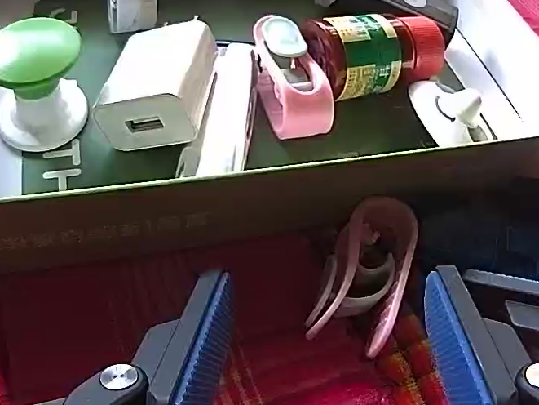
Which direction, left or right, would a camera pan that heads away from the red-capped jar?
left
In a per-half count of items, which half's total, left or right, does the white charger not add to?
right
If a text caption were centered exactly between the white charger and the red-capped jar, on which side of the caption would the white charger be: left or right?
left
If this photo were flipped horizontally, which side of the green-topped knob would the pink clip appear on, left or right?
left
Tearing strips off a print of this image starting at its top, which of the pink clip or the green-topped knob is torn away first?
the green-topped knob
